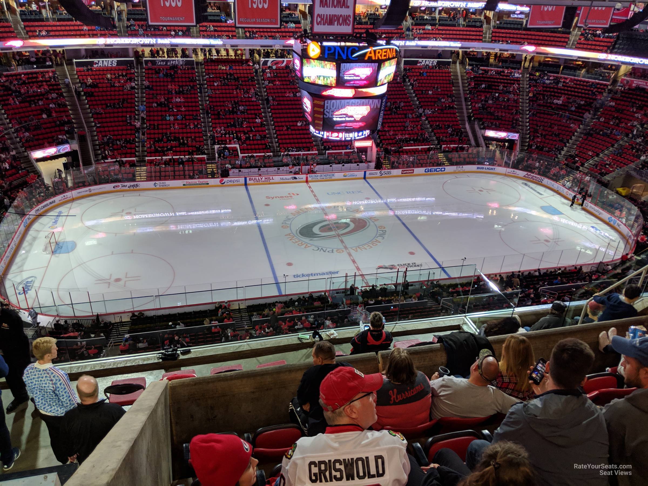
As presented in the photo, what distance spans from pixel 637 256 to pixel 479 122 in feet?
67.6

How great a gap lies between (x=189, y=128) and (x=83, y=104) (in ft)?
20.8

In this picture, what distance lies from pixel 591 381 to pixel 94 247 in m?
16.8

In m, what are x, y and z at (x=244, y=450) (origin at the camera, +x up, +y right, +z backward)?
(-1.05, -0.40, -2.23)

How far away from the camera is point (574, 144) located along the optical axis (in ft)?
90.0

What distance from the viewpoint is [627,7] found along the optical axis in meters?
19.6

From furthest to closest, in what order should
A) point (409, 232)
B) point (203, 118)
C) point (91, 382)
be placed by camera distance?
point (203, 118) → point (409, 232) → point (91, 382)

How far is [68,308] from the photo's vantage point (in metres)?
11.4

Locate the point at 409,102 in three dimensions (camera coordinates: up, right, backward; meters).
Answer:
(9.98, 6.04, -31.25)

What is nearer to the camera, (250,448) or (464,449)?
(250,448)

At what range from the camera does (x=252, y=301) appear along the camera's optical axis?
12391 mm

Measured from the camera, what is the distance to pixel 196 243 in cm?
1719

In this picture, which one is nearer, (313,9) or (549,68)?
(313,9)

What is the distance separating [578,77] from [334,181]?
19.6 m

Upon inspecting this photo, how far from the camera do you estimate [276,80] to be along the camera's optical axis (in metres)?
30.9

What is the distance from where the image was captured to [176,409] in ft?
12.9

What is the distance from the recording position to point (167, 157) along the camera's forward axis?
80.3ft

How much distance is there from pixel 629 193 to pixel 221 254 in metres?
21.0

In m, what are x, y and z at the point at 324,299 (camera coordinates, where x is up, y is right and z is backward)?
(-1.55, 0.01, -12.02)

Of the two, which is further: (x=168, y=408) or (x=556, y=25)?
(x=556, y=25)

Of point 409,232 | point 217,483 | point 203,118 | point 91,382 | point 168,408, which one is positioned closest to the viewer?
point 217,483

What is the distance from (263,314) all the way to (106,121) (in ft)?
67.7

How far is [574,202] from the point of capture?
22.2m
